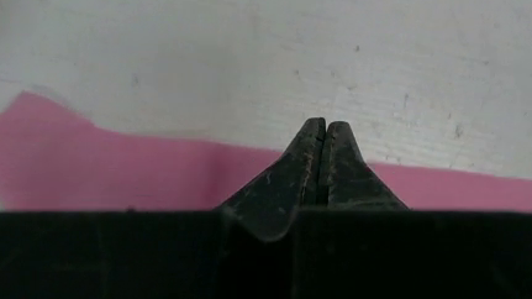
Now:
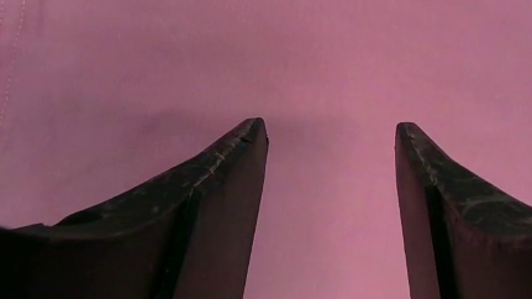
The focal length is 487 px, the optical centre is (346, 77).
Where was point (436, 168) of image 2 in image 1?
on the gripper
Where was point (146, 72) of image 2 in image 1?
hidden
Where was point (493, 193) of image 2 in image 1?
on the gripper
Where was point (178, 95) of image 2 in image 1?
out of view
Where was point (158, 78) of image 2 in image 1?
hidden
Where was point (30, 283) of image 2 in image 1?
on the gripper
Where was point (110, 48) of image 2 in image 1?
hidden
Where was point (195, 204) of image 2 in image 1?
on the gripper
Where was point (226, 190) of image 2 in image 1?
on the gripper
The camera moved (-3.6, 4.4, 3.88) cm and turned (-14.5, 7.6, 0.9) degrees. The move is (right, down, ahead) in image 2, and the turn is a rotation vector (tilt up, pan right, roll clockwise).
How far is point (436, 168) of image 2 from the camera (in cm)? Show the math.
Same point in image 1: it moves with the camera, so can't triangulate
Estimated depth ≈ 10.2 cm
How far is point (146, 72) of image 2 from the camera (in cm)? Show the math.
Same point in image 1: hidden, so can't triangulate
Estimated depth ≈ 18.9 cm
